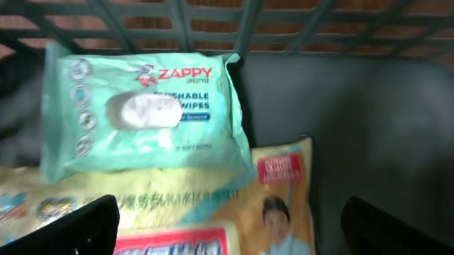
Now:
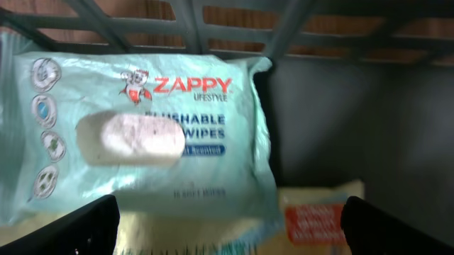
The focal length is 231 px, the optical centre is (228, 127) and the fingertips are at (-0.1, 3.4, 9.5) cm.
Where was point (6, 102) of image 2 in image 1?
[50, 92]
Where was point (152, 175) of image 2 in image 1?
[160, 135]
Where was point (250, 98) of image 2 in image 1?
[226, 80]
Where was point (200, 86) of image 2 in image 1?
[190, 74]
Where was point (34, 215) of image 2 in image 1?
[72, 174]
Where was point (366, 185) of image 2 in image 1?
[313, 140]
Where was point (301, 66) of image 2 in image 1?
[262, 59]
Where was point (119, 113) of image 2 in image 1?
[135, 93]
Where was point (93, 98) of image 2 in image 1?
[116, 84]
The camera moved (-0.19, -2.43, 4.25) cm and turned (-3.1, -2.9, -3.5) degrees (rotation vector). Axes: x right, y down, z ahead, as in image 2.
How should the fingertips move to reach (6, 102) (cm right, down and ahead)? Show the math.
Match in image 1: (50, 92)
Lens distortion: small
Corrected for the turn = (50, 92) rotated by (3.1, 2.9, 3.5) degrees = (69, 70)
Parallax in x = 69 − 6 = 63 px
Pixels from centre = 69 − 228 = -159 px
Depth = (focal length × move right − pixels from centre × move ahead) ÷ parallax = (231 × (-0.19) − (-159) × 4.25) ÷ 63 = (-43.89 − (-675.75)) ÷ 63 = 631.86 ÷ 63 = 10.0 cm
Right of the camera ≈ -9.8 cm
Down from the camera ≈ -1.1 cm
From the fingertips = (right, down, depth) − fingertips = (-9.8, -1.1, 10.0) − (-0.1, 3.4, 9.5) = (-9.7, -4.5, 0.5) cm
Between the fingers? no
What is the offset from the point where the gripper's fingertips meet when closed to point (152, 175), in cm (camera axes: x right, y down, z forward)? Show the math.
Match in image 1: (160, 135)
Lens distortion: small
Corrected for the turn = (160, 135) rotated by (3.1, 2.9, 3.5) degrees = (173, 119)
Parallax in y = 119 − 175 = -56 px
Pixels from centre = 119 − 127 = -8 px
Depth = (focal length × move down − pixels from centre × move ahead) ÷ parallax = (231 × (-2.43) − (-8) × 4.25) ÷ (-56) = (-561.33 − (-34)) ÷ (-56) = -527.33 ÷ (-56) = 9.4 cm
Right of the camera = (x − centre x) × depth ÷ focal length = (152 − 228) × 9.4 ÷ 231 = -3.1 cm
Down from the camera = (y − centre y) × depth ÷ focal length = (175 − 127) × 9.4 ÷ 231 = 2.0 cm
From the fingertips = (right, down, depth) − fingertips = (-3.1, 2.0, 9.4) − (-0.1, 3.4, 9.5) = (-3.0, -1.4, -0.1) cm
Between the fingers? maybe
